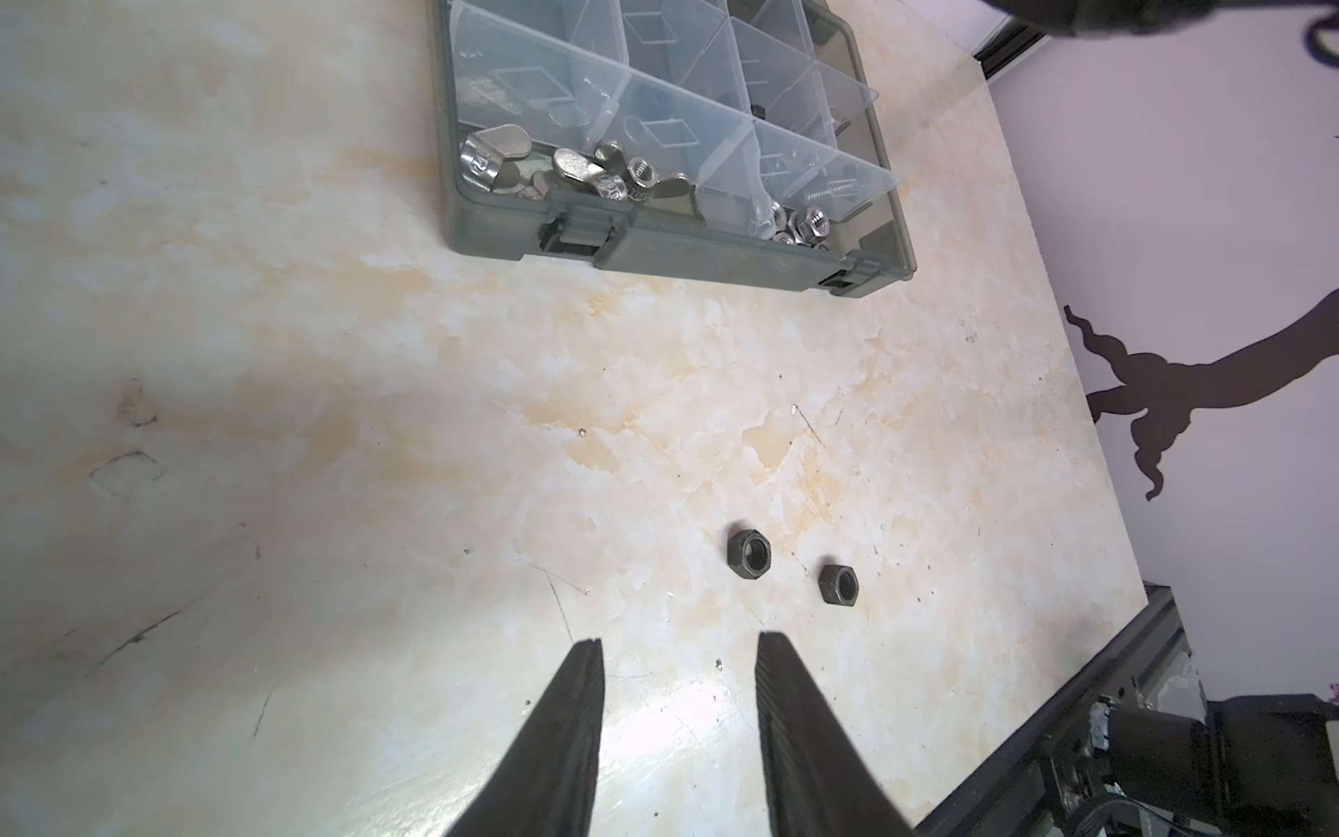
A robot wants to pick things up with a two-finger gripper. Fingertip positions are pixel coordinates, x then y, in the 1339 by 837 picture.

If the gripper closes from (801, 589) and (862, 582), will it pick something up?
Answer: Yes

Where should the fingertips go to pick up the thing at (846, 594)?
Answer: [[831, 545], [834, 626]]

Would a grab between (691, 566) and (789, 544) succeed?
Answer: Yes

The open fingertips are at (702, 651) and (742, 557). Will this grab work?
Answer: No

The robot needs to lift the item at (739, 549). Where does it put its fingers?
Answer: [[742, 508], [745, 603]]

